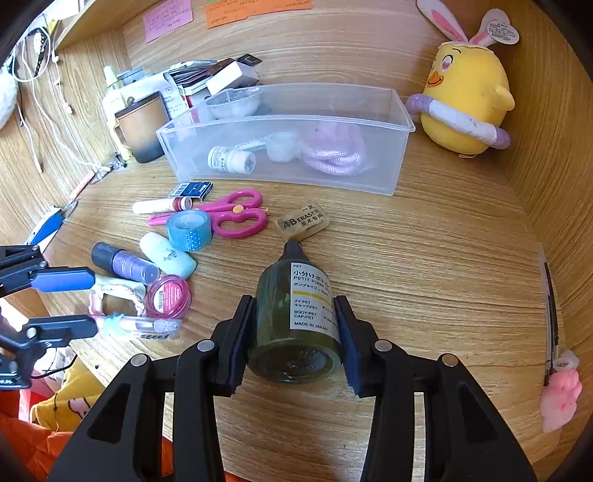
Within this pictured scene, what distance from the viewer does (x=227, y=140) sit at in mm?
199

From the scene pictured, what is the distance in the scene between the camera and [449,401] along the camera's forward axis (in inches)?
1.75

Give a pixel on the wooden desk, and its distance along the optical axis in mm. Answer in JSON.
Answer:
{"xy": [426, 267], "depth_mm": 149}

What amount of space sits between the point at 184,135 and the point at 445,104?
11.62 inches

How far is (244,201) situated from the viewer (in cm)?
21.7

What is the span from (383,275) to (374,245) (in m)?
0.03

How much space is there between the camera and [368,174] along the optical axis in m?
0.19

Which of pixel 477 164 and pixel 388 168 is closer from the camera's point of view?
pixel 388 168

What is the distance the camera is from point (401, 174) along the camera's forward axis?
22.4 cm

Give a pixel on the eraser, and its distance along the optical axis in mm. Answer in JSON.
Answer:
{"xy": [303, 223], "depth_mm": 175}

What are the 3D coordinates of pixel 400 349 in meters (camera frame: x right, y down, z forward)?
(0.040, 0.039, 0.072)

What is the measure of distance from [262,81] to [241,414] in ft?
1.61

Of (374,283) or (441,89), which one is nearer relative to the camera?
(374,283)

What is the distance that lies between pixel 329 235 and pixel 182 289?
118mm

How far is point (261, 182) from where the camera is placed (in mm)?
235

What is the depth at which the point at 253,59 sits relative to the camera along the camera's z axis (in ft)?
1.03

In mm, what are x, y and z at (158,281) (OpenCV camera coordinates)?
(-102, 28, 152)

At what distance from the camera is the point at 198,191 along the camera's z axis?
8.97 inches
